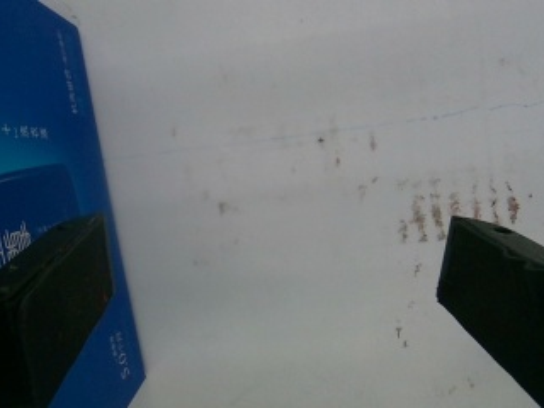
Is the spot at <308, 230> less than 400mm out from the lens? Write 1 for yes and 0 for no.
1
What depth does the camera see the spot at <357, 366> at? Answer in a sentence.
The image puts the spot at <357, 366> at a depth of 260mm.
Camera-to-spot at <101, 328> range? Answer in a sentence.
The spot at <101, 328> sits 207mm from the camera.
